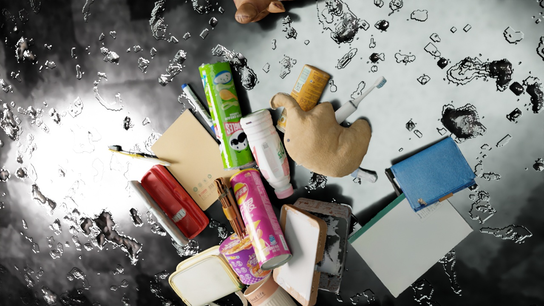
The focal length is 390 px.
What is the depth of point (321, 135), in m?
0.737
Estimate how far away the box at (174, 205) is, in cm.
93.6
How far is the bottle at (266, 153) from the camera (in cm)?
84.8
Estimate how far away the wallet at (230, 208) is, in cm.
87.3
